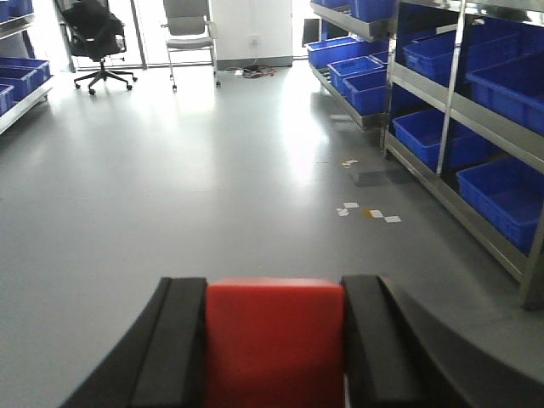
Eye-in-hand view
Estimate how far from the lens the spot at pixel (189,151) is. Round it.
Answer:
2.8 metres
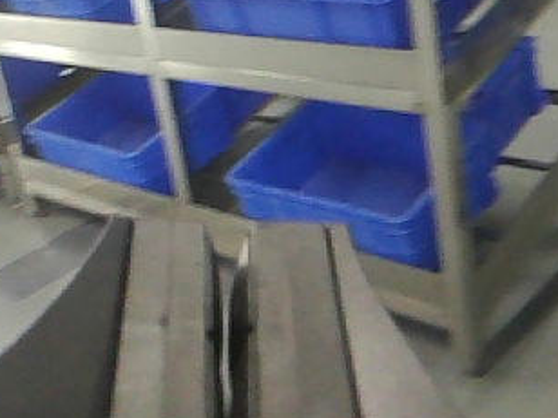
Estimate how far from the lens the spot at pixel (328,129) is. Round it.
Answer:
2.0 metres
